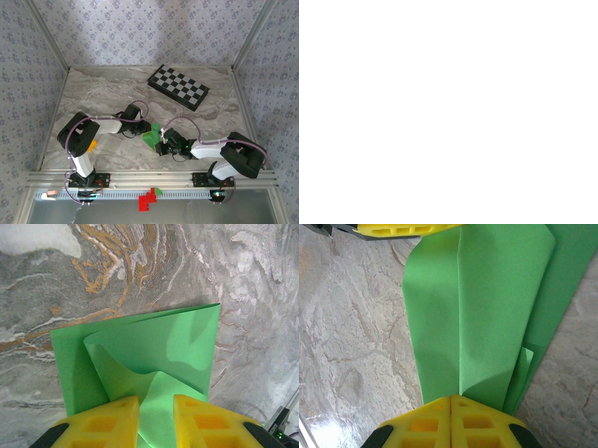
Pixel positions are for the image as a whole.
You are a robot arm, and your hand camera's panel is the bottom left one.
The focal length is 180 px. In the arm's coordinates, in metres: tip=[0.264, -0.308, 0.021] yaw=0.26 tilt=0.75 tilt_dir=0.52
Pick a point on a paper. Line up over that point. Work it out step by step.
Paper: pixel (140, 350)
Spot straight below the gripper: (150, 402)
Error right in the picture ~ -0.006 m
Error up in the picture ~ 0.029 m
Picture right, in the arm's axes = (cos(yaw), sin(yaw)) = (cos(0.26), sin(0.26)) = (0.966, 0.257)
Picture up, in the arm's axes = (-sin(yaw), cos(yaw)) = (-0.257, 0.966)
Move = error right * picture right + error up * picture up = -0.006 * (0.966, 0.257) + 0.029 * (-0.257, 0.966) = (-0.013, 0.026) m
Target = tip + move = (0.264, -0.308) + (-0.013, 0.026) = (0.251, -0.282) m
Length of the move = sqrt((-0.013)**2 + 0.026**2) = 0.029 m
Already lined up (within 0.02 m)? 0.029 >= 0.02, so no
